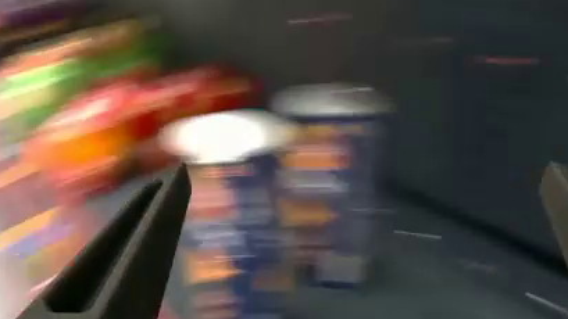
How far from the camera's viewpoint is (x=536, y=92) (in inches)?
16.98

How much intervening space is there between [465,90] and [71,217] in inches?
20.78

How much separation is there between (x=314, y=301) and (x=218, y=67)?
453 millimetres

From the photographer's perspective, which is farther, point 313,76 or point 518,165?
point 313,76

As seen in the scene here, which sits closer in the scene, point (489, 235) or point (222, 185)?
point (222, 185)

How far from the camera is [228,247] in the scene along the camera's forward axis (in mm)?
361

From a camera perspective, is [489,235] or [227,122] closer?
[227,122]

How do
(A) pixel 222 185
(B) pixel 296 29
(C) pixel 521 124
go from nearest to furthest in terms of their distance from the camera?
(A) pixel 222 185 → (C) pixel 521 124 → (B) pixel 296 29

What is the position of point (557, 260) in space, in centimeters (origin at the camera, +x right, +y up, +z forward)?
(29.6, -10.9, 45.7)

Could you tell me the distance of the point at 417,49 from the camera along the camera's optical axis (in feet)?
1.667

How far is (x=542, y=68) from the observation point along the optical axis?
42.2 cm

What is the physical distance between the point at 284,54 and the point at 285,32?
0.101 ft

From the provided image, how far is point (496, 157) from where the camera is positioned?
47.7cm

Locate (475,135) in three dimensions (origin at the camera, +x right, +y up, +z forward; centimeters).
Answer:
(21.2, 2.7, 48.7)

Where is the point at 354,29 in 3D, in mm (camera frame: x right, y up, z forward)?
(87, 158, 561)

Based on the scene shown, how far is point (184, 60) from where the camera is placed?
2.755 ft

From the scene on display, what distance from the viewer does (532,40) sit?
1.384 feet

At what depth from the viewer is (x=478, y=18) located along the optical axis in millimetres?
453

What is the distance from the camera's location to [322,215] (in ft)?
1.453

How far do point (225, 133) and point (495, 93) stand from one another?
29.2cm

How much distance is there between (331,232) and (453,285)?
16.0 cm

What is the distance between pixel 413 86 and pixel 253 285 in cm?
29.7

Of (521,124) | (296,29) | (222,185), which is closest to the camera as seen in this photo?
(222,185)
